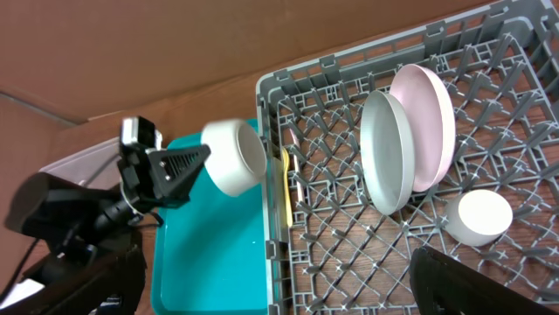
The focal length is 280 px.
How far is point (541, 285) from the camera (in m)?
0.388
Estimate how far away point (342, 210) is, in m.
0.518
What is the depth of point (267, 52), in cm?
67.1
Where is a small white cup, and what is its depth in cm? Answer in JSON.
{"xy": [478, 210], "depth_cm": 35.8}
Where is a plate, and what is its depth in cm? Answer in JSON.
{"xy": [387, 138], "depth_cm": 43.9}
